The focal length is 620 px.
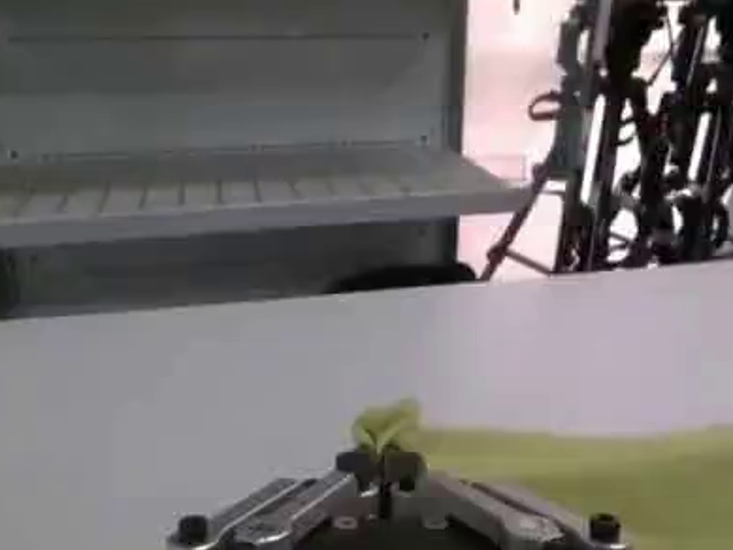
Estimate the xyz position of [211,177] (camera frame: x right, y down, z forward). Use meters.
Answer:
(-0.261, -0.162, 1.048)

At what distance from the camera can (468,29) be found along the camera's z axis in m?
1.271

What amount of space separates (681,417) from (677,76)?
2.838 ft

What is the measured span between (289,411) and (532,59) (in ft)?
3.889

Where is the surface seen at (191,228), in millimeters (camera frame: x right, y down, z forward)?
(-254, -66, 894)

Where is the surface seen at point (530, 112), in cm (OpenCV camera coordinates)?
(33.8, -33.6, 132.2)

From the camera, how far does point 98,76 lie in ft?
3.686

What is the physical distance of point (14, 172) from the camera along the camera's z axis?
1.072m

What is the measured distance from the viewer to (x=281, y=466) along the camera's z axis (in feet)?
0.946

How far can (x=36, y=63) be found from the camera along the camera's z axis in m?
1.091

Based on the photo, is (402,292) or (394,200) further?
(394,200)

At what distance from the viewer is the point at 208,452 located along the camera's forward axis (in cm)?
29.5

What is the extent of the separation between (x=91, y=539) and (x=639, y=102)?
1160 millimetres

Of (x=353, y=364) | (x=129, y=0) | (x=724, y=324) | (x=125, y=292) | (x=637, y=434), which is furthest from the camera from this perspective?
(x=125, y=292)

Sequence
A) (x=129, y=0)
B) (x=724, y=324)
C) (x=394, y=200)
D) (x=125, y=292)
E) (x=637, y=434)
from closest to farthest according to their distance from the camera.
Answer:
(x=637, y=434), (x=724, y=324), (x=394, y=200), (x=129, y=0), (x=125, y=292)

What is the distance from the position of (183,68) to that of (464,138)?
0.580m

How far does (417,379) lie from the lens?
1.189 ft

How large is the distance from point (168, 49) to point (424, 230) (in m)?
0.624

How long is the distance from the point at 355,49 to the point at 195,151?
0.367m

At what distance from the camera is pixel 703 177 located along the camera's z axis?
1.290 metres

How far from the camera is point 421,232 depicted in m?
1.370

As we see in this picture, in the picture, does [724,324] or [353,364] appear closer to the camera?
[353,364]

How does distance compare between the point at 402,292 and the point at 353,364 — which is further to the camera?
the point at 402,292
